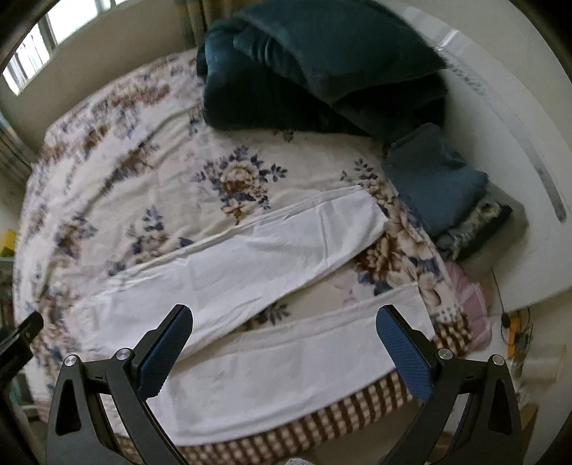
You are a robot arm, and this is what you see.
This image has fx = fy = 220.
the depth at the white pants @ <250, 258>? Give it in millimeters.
The camera sees the white pants @ <250, 258> at a depth of 285 mm.
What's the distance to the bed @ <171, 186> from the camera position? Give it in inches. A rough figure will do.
The depth of the bed @ <171, 186> is 12 in.
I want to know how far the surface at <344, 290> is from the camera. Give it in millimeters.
From the viewpoint of this photo, the surface at <344, 290> is 272 mm away.
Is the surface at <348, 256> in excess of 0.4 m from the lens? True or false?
false
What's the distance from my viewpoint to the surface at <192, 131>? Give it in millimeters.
Measured from the camera, the surface at <192, 131> is 355 mm away.
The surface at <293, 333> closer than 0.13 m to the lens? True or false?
false
